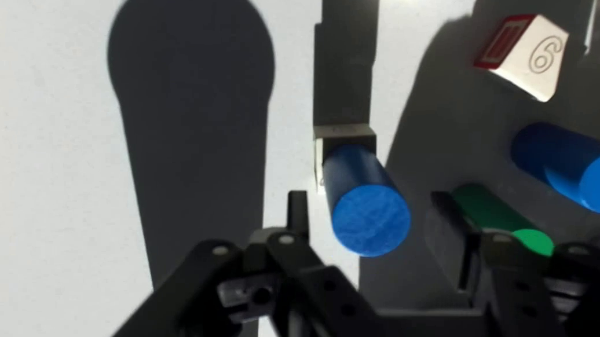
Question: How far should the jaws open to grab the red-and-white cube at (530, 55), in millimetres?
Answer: 34

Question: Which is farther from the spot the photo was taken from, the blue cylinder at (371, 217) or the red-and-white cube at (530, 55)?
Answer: red-and-white cube

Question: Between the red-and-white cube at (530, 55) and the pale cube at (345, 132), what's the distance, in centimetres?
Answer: 9.1

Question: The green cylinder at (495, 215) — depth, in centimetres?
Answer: 21.1

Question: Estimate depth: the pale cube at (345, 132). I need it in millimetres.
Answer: 215

